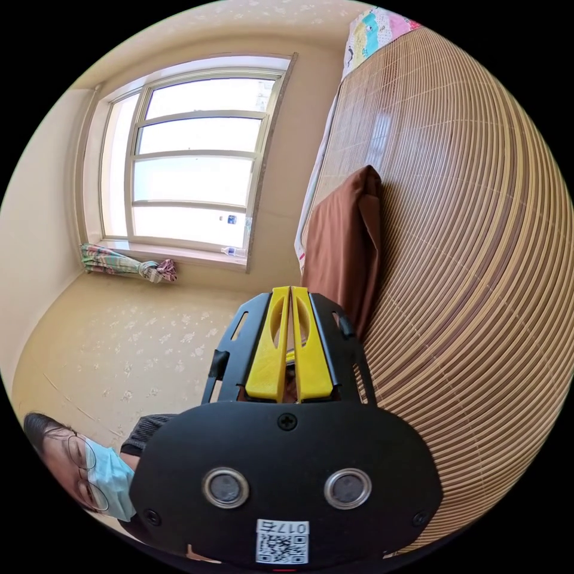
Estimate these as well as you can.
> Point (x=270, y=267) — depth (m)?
About 1.69 meters
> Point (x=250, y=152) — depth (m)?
About 1.19 meters
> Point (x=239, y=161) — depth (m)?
About 1.25 meters
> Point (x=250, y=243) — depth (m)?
About 1.50 meters
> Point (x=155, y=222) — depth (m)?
About 1.49 meters
